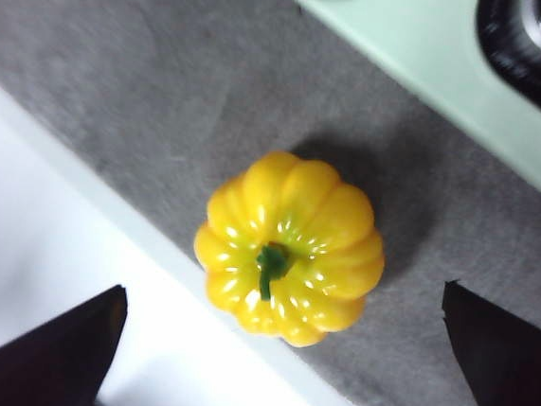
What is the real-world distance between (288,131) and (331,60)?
0.040 m

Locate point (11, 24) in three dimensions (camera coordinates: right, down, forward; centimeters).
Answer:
(-15.5, -10.8, 26.0)

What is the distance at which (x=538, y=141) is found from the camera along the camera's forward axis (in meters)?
0.131

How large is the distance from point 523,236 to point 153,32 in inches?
8.18

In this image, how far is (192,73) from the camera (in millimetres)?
226

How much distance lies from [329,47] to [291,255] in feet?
0.332

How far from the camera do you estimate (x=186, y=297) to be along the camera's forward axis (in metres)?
0.253

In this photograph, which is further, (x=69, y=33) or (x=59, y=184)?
(x=59, y=184)

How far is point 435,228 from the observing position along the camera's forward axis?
7.82 inches

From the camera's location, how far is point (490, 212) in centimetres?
18.9

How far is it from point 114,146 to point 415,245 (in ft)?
0.575

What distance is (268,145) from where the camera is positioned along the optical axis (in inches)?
8.63

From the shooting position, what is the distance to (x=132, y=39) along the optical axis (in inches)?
9.23

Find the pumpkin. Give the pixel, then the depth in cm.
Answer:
(288, 248), 17.0 cm

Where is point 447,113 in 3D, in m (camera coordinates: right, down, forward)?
(0.060, -0.030, 0.142)

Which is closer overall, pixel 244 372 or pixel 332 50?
pixel 332 50

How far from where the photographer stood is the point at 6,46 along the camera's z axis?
0.265 m
